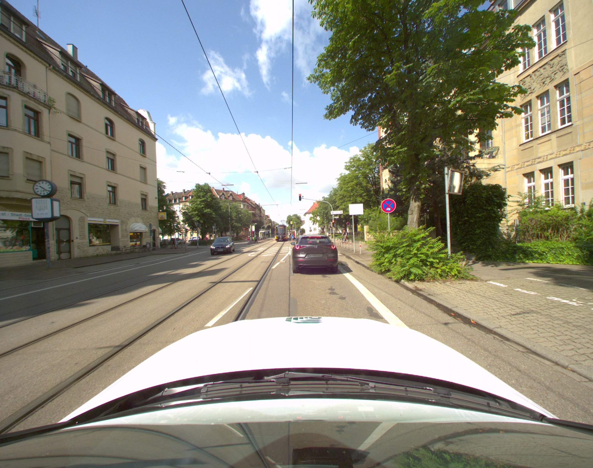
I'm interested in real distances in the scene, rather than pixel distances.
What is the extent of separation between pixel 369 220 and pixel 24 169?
89.1 ft

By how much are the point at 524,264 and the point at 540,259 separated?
1369 millimetres

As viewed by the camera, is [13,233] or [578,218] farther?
[13,233]

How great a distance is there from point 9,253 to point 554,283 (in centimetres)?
2632

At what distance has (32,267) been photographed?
13809 mm

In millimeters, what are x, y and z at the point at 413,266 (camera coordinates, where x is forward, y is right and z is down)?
(6745, 3427, 1025)

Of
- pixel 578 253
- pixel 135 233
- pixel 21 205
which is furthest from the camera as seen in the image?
pixel 135 233

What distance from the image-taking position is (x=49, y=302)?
592 centimetres

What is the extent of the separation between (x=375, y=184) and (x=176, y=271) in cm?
3363

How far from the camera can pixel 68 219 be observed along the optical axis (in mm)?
18432

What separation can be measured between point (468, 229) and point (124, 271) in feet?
55.0

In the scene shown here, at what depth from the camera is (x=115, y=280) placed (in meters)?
8.79

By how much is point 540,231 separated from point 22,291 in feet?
73.7

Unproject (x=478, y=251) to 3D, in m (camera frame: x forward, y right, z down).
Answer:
(9.23, 7.38, 0.75)

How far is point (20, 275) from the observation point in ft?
36.9

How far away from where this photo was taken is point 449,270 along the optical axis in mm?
6641

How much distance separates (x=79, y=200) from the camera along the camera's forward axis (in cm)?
1931

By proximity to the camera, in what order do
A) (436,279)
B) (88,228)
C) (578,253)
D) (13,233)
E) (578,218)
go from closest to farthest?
(436,279)
(578,253)
(578,218)
(13,233)
(88,228)

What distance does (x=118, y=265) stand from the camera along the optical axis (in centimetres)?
1576

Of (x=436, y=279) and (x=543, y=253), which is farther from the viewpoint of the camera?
(x=543, y=253)

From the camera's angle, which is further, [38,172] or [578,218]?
[38,172]

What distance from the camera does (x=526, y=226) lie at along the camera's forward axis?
11.1 m

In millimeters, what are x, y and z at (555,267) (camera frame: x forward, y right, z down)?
(7078, 8136, 1102)
